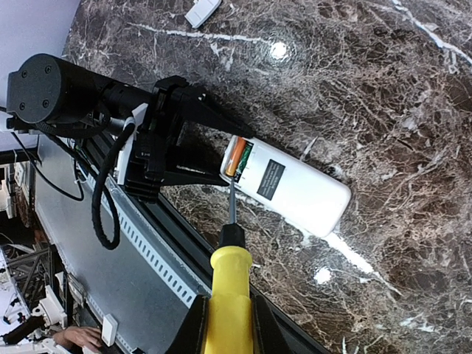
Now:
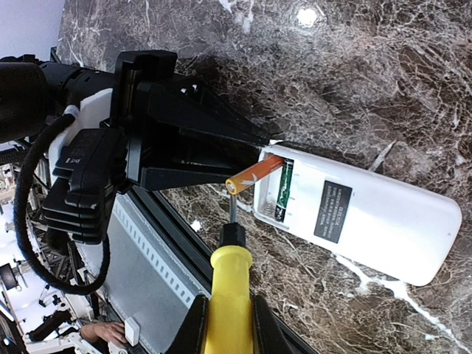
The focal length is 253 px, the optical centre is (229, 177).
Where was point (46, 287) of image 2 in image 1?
[12, 304]
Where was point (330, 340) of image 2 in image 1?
[288, 293]
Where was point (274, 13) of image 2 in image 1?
[246, 59]
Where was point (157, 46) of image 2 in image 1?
[161, 74]
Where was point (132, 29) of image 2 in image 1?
[140, 58]
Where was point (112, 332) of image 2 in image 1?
[87, 337]
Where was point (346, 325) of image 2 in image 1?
[298, 276]
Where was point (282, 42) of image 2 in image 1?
[249, 78]
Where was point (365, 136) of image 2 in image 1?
[298, 135]
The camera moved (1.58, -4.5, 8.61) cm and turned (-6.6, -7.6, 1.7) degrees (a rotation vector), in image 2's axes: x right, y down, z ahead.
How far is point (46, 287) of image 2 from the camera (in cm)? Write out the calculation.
Same point in image 1: (12, 304)
Lens distortion: too large to triangulate
Estimated depth ≈ 250.6 cm
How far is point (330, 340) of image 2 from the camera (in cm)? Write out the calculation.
Same point in image 1: (288, 293)
Lens distortion: too large to triangulate
Estimated depth ≈ 18.1 cm
